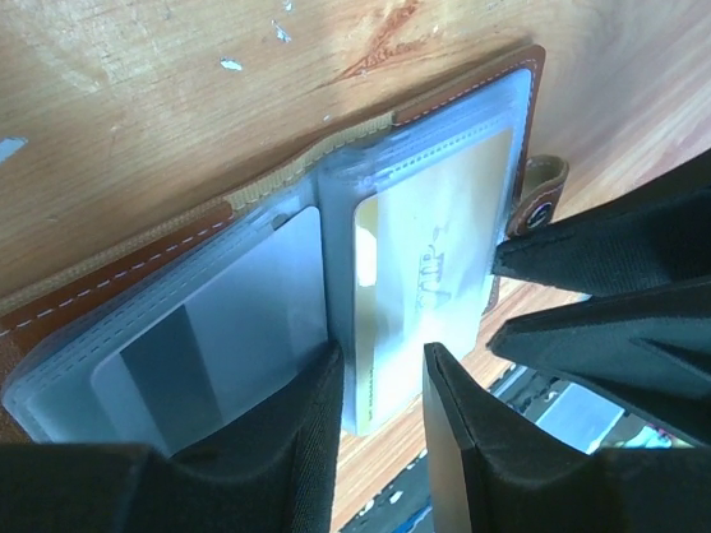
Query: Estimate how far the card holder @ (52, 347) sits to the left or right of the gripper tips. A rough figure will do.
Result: 5 centimeters left.
